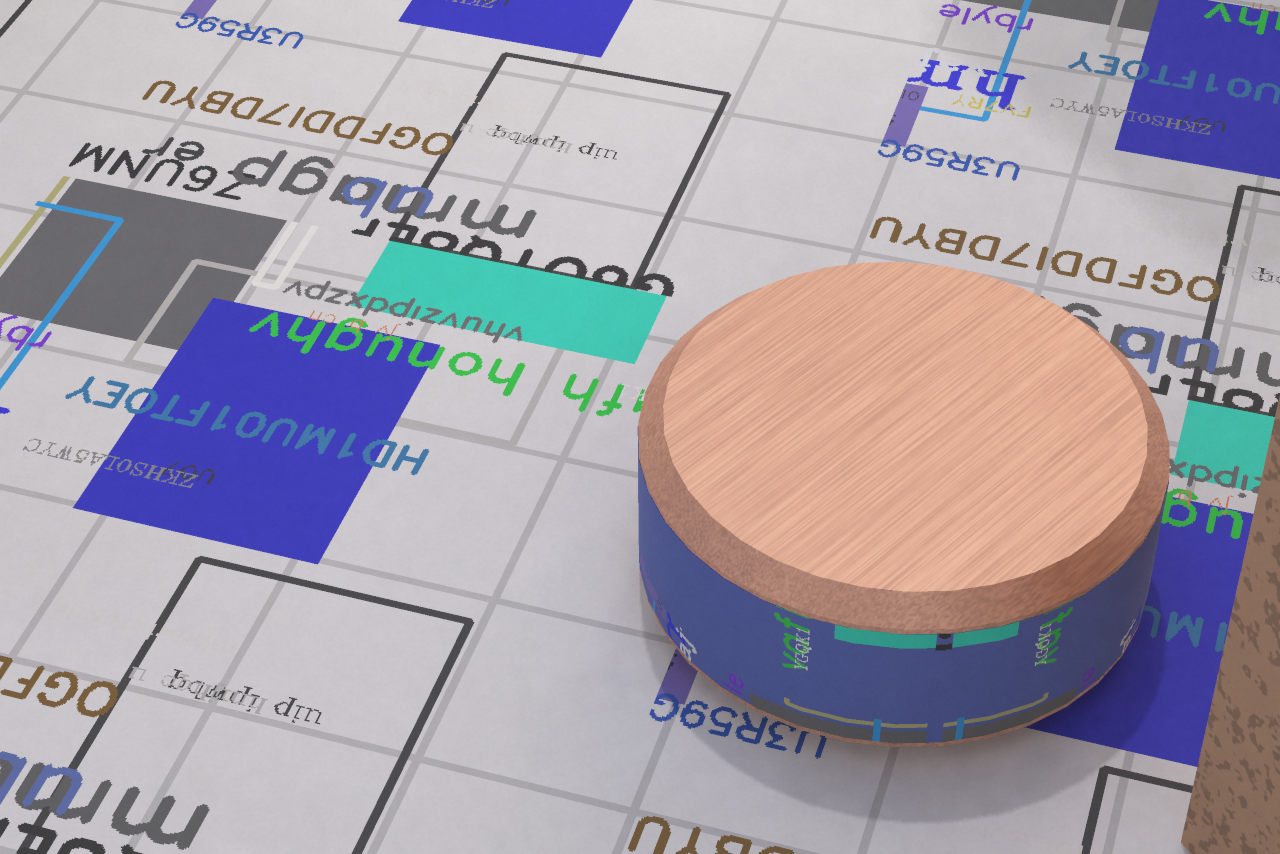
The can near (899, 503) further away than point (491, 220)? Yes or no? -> no
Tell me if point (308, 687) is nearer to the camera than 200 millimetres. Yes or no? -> no
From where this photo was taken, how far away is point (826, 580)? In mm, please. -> 388 millimetres
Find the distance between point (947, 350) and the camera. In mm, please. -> 426 millimetres
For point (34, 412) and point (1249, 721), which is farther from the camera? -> point (34, 412)
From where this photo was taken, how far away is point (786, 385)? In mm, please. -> 420 millimetres
